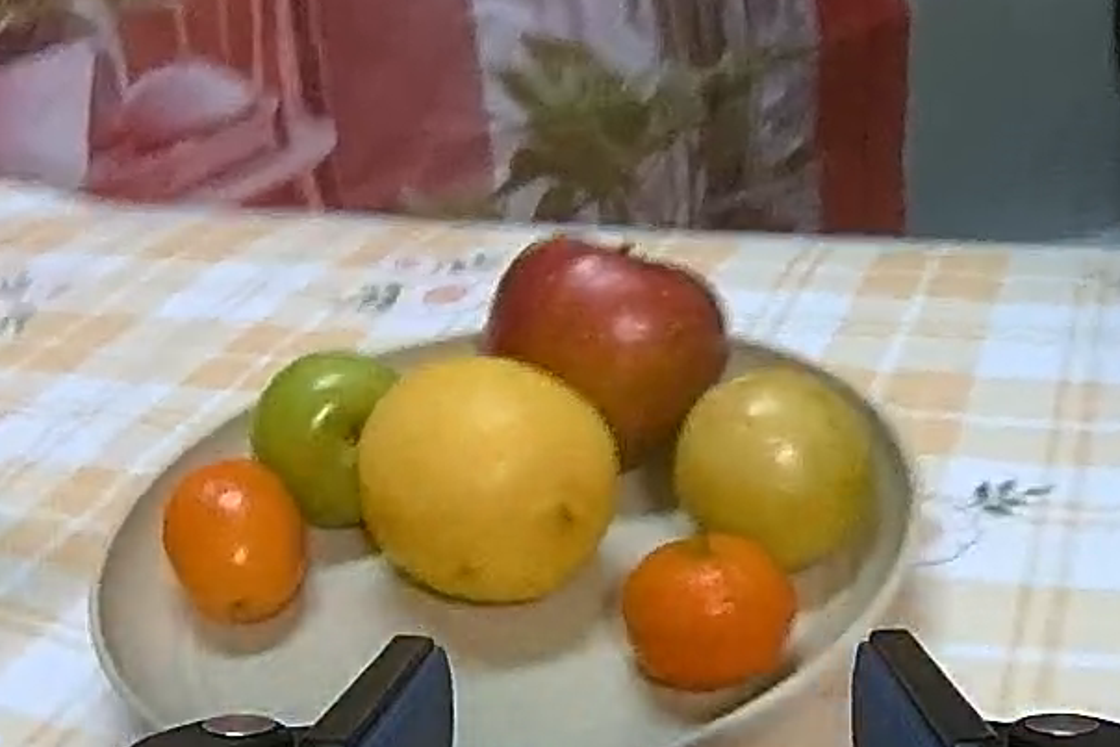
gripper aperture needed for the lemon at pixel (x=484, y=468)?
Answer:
Roughly 5.9 centimetres.
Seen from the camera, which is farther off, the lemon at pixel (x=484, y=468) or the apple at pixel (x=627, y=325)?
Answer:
The apple is farther.
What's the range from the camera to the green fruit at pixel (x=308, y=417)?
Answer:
34.2 centimetres.
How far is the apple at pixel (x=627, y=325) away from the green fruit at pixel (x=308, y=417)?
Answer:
~8.4 centimetres
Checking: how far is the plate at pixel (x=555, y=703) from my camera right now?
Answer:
The camera is 29.0 centimetres from the plate at pixel (x=555, y=703).
